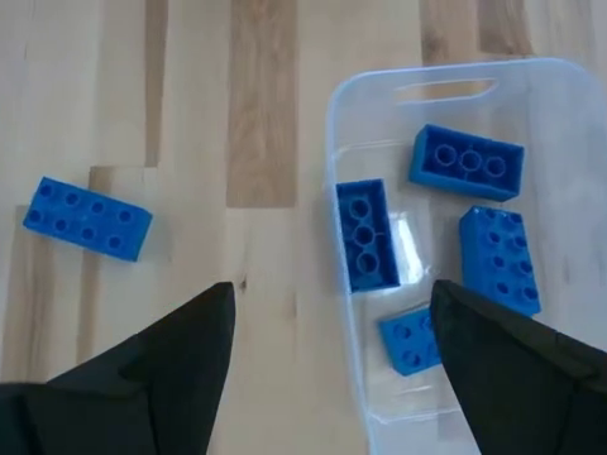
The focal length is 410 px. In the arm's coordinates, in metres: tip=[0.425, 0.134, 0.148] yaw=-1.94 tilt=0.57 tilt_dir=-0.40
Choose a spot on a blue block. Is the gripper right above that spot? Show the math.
Blue block: pixel (85, 219)
Where the gripper would land: (306, 310)
Offset right in the picture ≈ -0.128 m
Offset up in the picture ≈ 0.048 m
Picture right, in the arm's axes = (cos(yaw), sin(yaw)) = (cos(-1.94), sin(-1.94)) = (-0.361, -0.933)
Picture up, in the arm's axes = (-sin(yaw), cos(yaw)) = (0.933, -0.361)
Move = offset right × picture right + offset up × picture up = -0.128 × (-0.361, -0.933) + 0.048 × (0.933, -0.361) = (0.091, 0.102) m
New position = tip + move = (0.425, 0.134) + (0.091, 0.102) = (0.516, 0.236) m
Distance to move = √(0.091² + 0.102²) = 0.137 m
Lined up (within 0.02 m)? 0.137 ≥ 0.02, so no
